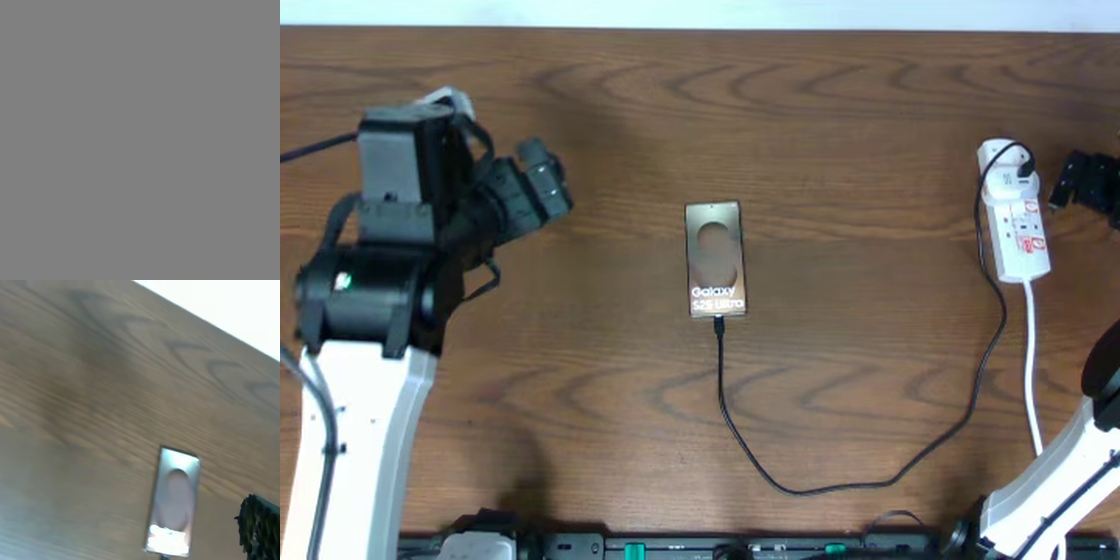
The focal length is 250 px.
After going 0.57 m forward, am I still short of the phone at (173,501)?
[A] No [B] Yes
=> A
Which way should the end effector shift to line up with the phone at (173,501), left or right?
[A] left [B] right
=> B
